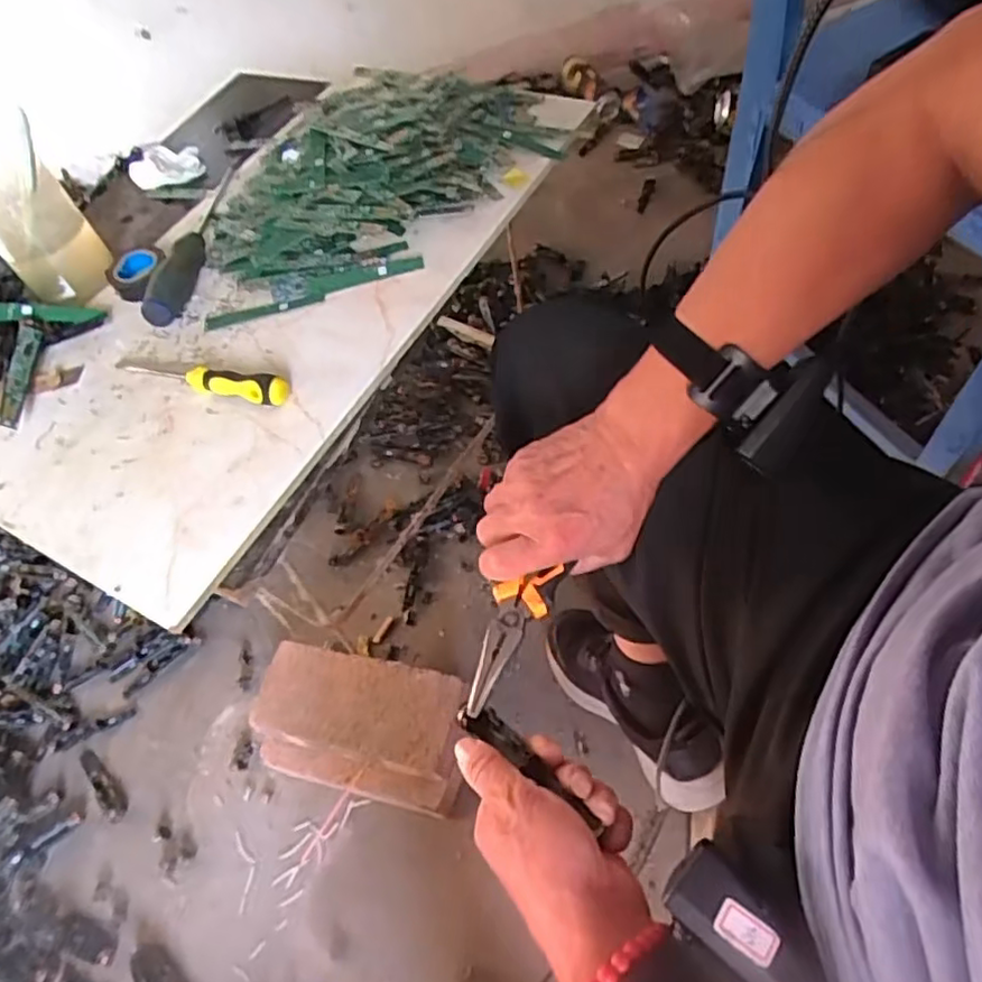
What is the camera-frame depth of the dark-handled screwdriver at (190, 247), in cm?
64.1
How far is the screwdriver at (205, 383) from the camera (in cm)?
53.8
